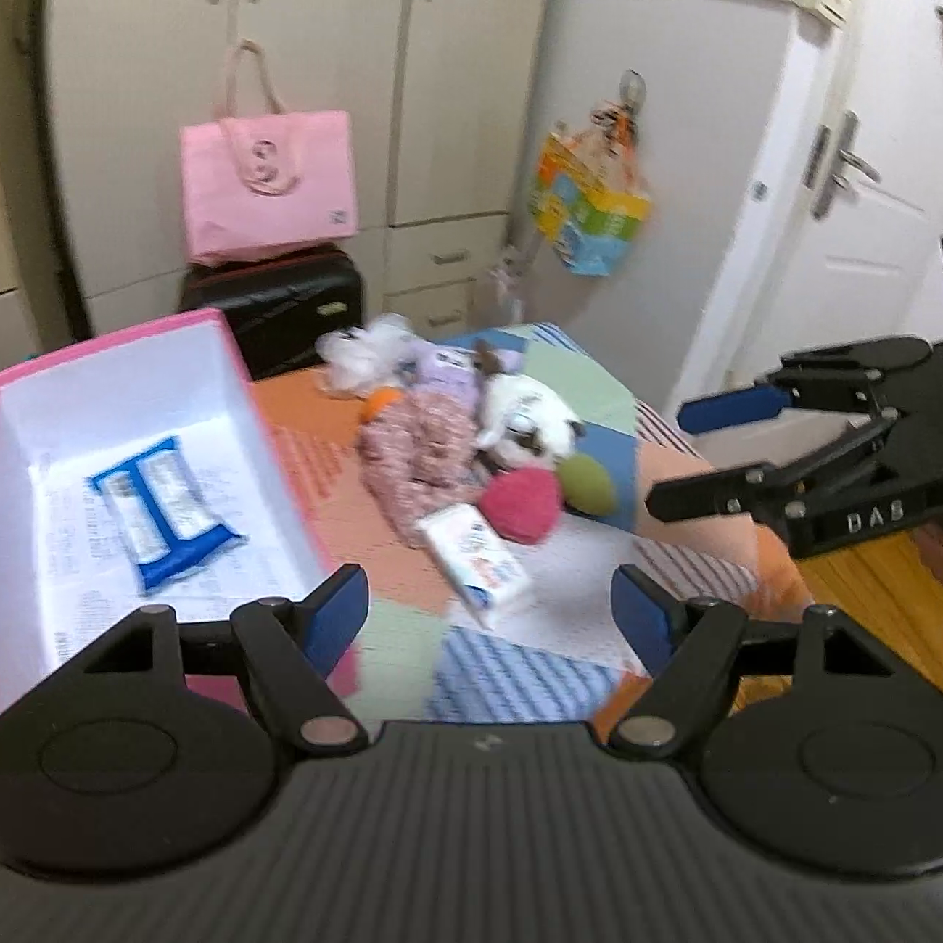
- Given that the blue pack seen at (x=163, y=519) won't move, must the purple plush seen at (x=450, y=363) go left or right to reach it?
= left
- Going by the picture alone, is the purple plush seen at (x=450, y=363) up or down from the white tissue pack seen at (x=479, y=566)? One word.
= up
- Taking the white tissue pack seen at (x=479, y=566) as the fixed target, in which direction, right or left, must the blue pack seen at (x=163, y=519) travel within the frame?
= right
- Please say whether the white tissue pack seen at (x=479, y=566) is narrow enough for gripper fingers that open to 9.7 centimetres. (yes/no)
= yes
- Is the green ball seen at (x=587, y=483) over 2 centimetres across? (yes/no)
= yes
